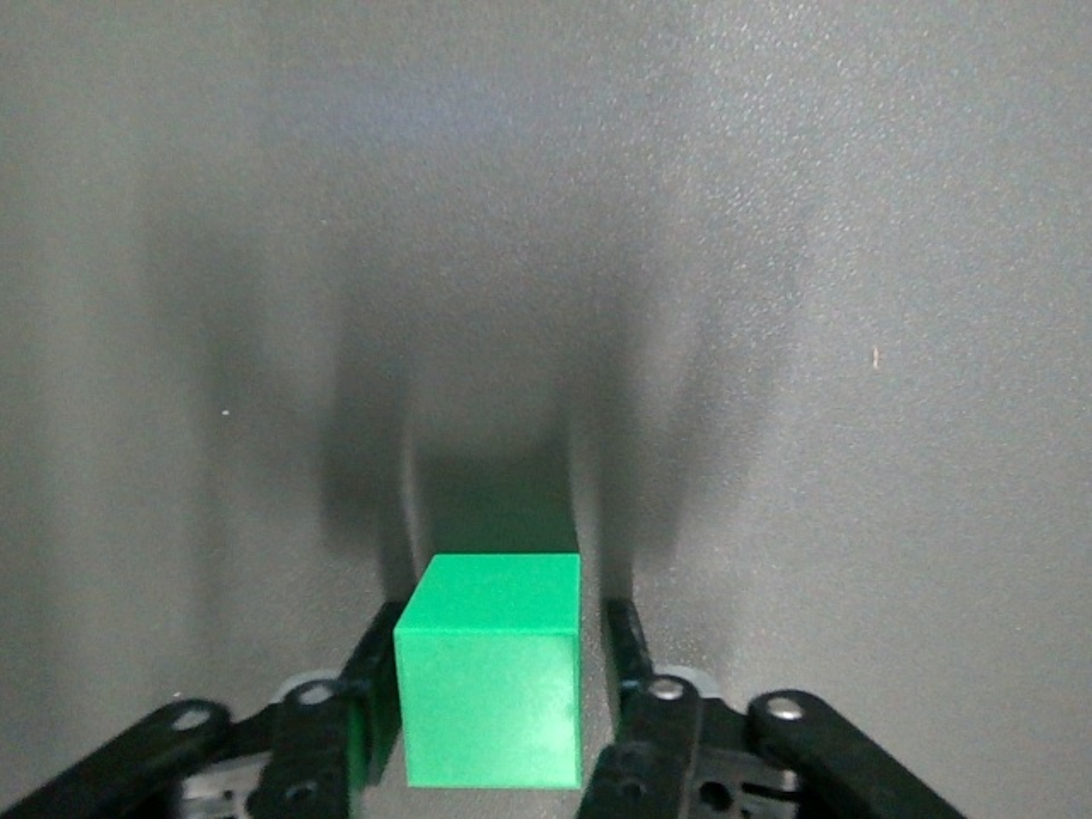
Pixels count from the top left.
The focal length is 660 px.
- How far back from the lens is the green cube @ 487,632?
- I'd estimate 12.3 cm.
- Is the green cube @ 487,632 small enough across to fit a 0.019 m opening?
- no
